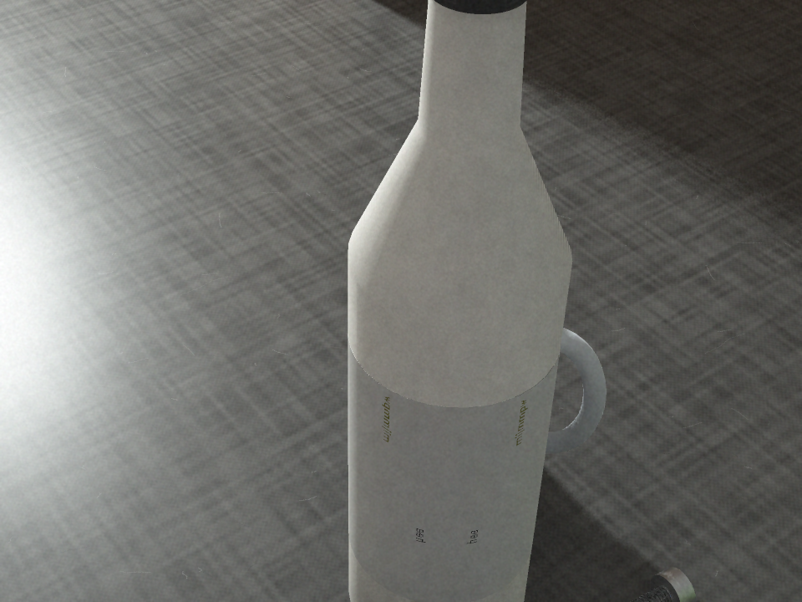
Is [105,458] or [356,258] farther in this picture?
[105,458]

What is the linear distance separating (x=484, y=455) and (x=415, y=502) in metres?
0.035

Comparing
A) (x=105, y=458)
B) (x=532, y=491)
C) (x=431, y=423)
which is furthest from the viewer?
(x=105, y=458)

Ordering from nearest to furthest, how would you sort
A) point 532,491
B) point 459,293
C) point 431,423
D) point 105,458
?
point 459,293 < point 431,423 < point 532,491 < point 105,458

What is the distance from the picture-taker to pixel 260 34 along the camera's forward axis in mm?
916

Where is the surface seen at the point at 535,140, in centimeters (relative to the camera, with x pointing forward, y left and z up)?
(82.5, -8.4, 10.1)

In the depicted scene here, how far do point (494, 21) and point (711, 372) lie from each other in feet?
1.140

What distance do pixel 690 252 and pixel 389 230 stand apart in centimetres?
36.7

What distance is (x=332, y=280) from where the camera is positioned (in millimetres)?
718

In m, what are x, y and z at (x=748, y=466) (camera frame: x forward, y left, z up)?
(0.623, -0.165, -0.078)

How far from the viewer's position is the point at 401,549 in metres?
0.495

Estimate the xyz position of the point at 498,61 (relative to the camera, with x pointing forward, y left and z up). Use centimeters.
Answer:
(38.0, -2.8, 6.9)

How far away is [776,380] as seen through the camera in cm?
66.7

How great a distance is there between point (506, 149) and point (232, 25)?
56.4cm

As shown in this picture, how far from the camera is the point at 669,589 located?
549mm

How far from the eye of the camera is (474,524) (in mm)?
481

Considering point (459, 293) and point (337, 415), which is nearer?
point (459, 293)

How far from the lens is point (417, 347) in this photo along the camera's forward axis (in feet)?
1.393

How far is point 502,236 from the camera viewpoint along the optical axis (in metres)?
0.408

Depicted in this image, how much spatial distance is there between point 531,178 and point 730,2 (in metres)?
0.618

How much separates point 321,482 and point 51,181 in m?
0.288

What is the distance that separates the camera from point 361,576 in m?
0.529

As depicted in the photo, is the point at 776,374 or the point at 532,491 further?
the point at 776,374
